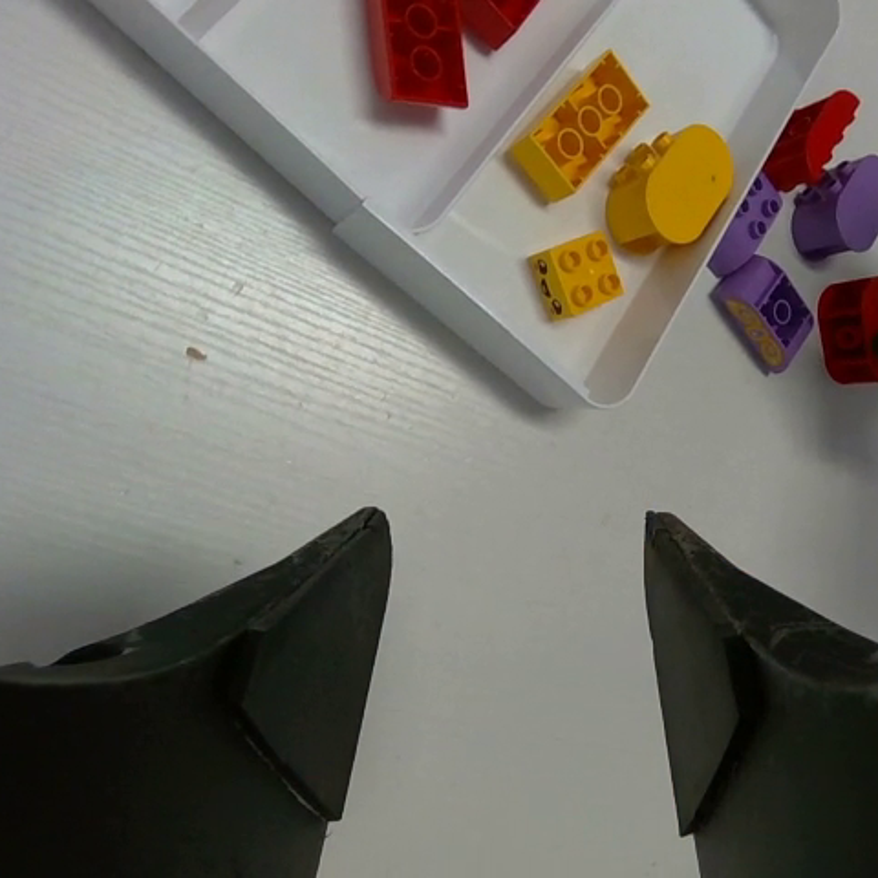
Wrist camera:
Depth reading at the white tray? (in millimeters) Number only.
Answer:
300
Grasp planning: width of the yellow lego located at <560, 154>? (in millimeters) Number only.
Answer:
31
How far into the scene is the yellow lego located at <560, 154>, counting from the camera? (in millimeters) Number only.
Answer:
312
